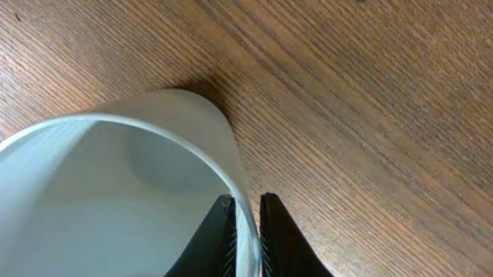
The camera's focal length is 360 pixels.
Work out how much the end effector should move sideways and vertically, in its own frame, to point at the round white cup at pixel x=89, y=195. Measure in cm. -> Move 5.8 centimeters to the left and 2.1 centimeters down.
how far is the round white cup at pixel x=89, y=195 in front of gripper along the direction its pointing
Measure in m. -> About 0.029 meters, forward only.
